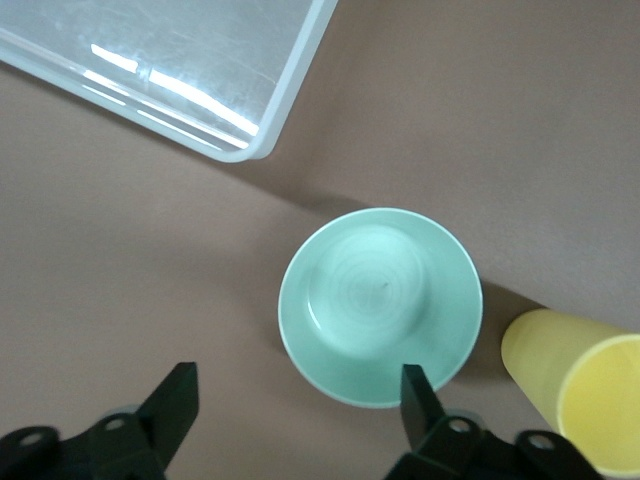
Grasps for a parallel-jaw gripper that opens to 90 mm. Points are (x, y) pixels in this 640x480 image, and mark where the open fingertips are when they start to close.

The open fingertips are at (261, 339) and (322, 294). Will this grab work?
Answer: Yes

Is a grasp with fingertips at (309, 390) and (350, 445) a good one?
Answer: No

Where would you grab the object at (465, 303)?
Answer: [[405, 305], [499, 287]]

